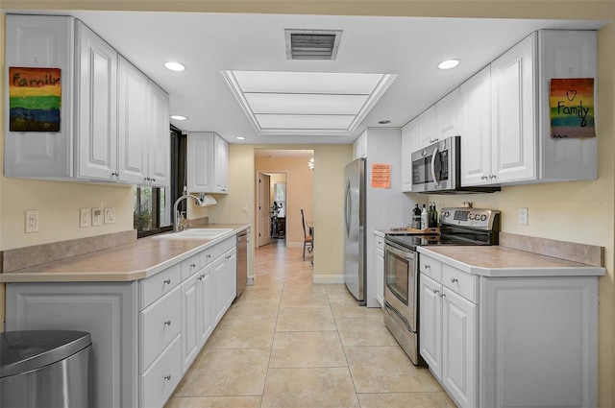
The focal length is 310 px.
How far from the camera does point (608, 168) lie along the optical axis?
1632mm

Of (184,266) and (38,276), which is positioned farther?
(184,266)

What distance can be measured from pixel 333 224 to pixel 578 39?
11.8ft

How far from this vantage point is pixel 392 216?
3.89 meters

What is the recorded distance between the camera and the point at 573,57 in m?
1.71

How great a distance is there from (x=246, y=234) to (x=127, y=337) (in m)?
2.93

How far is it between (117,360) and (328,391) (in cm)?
133

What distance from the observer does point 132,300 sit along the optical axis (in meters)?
1.53

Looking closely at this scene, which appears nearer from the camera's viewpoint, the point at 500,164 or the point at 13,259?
the point at 13,259

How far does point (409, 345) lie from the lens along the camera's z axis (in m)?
2.52

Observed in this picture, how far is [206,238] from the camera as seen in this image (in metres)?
2.96

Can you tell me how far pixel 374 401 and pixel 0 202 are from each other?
233 centimetres

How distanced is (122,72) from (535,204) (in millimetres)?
2809

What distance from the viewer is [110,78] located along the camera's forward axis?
1844 millimetres

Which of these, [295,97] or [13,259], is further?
[295,97]

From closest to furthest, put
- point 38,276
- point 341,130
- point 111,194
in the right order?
point 38,276
point 111,194
point 341,130

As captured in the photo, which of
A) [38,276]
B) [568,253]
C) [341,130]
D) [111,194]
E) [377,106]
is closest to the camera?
[38,276]

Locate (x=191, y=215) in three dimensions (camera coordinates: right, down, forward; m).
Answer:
(-1.55, 0.15, 4.20)

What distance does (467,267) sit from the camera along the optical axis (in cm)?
172

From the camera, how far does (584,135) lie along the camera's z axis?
1.69 m

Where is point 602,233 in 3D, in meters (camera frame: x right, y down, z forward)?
(1.54, 0.16, 1.64)

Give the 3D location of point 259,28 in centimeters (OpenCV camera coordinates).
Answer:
(-25, -93, 167)

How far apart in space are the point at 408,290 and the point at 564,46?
1854mm
